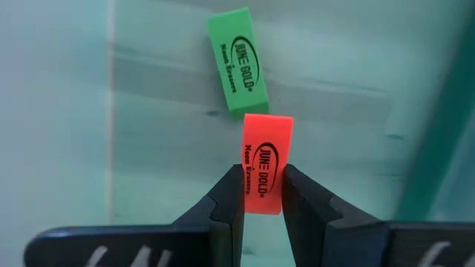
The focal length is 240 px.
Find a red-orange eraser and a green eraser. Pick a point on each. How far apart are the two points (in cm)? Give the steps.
Red-orange eraser: pixel (268, 160), depth ~ 9.7 cm
Green eraser: pixel (237, 61), depth ~ 11.1 cm
Gap in the image plane ~ 4.6 cm
Depth gap = 11.1 - 9.7 = 1.4 cm
Total distance = sqrt(gap in the image plane**2 + depth gap**2) = sqrt(4.6**2 + 1.4**2) = 4.8 cm
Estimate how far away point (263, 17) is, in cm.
11.4
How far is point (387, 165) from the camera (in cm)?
13.5
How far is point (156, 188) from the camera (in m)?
0.13
